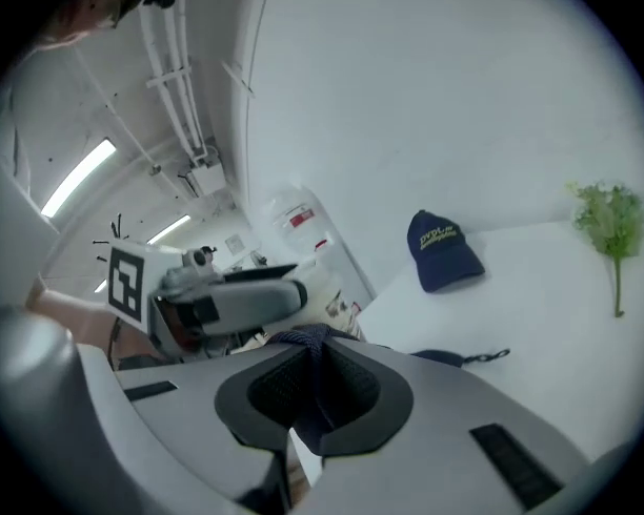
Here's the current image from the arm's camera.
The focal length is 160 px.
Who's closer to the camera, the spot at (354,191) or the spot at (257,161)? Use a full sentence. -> In the depth comparison of the spot at (354,191) and the spot at (257,161), the closer one is the spot at (354,191).
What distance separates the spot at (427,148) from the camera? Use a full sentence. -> Seen from the camera, the spot at (427,148) lies at a depth of 13.5 inches.
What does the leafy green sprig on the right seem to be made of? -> It looks like plant material, or plastic made to imitate it.
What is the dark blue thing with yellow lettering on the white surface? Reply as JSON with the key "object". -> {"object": "baseball cap"}
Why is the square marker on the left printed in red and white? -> It's actually black and white.
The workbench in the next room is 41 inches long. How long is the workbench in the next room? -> 41 inches
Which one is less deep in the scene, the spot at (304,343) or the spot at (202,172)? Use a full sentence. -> Of the spot at (304,343) and the spot at (202,172), the camera is closer to the spot at (304,343).
